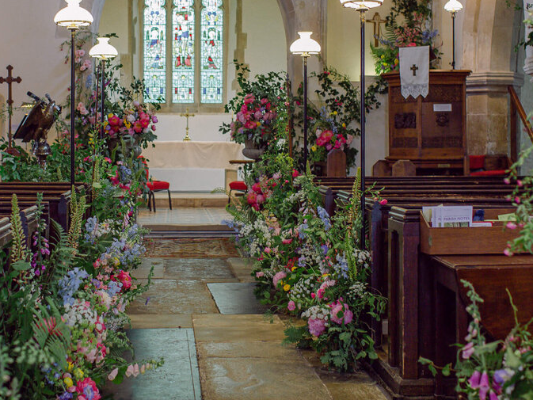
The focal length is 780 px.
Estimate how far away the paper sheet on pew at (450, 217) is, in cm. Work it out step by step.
Edge pixels: (422, 216), (472, 216)
True size: about 19.5 cm
Size in the image = 472 - 422 = 50 px
Distance = focal length * true size / size in the image = 780 * 19.5 / 50 = 304.2 cm
